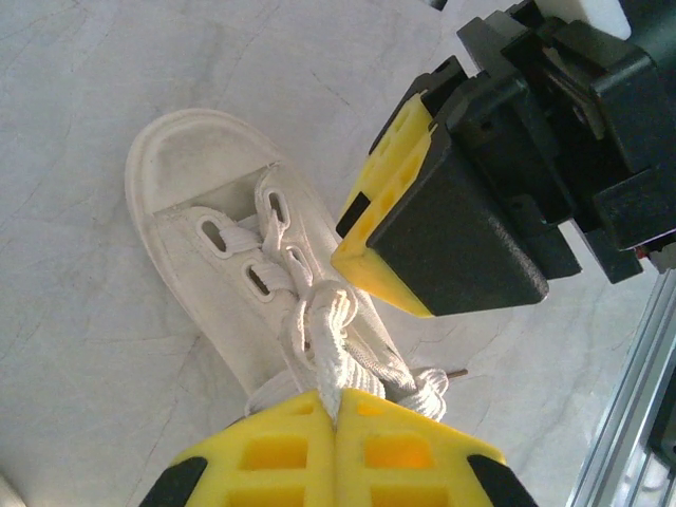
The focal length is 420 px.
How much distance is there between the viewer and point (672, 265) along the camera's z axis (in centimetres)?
10.5

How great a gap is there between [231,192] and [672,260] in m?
0.18

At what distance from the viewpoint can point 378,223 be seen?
125 mm

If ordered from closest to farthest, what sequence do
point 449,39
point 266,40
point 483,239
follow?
1. point 483,239
2. point 266,40
3. point 449,39

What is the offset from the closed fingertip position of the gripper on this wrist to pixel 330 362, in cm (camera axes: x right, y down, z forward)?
(-0.1, -1.0, 0.5)

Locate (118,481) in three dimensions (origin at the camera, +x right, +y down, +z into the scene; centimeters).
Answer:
(-11.2, 11.9, 21.5)

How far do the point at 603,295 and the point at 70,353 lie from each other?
38.1 centimetres

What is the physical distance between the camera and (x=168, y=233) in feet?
0.67

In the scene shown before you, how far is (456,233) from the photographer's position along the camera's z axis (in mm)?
114

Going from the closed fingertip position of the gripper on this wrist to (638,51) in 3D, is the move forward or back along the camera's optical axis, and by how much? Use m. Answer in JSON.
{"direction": "back", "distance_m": 0.017}

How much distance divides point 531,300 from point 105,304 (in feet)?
0.69

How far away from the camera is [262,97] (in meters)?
0.27

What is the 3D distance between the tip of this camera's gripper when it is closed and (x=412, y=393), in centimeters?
11.2

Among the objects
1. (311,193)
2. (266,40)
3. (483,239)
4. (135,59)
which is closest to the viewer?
(483,239)

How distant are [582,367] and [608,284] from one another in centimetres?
7.4

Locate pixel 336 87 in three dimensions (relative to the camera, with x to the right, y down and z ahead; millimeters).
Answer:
(3, -118, 291)

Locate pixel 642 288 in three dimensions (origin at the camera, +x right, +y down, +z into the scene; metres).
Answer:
(0.266, 0.029, 0.351)

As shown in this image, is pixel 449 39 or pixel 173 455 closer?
pixel 173 455

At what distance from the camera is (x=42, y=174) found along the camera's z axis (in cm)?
22.7

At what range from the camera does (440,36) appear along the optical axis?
1.072ft

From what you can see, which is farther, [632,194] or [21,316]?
[21,316]

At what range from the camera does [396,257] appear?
0.12m

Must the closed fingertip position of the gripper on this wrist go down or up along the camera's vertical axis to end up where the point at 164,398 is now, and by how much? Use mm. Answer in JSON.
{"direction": "down", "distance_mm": 44}

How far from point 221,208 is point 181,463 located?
16.1cm

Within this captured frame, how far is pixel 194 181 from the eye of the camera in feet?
0.67

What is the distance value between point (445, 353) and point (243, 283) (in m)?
0.16

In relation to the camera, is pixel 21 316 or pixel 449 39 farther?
pixel 449 39
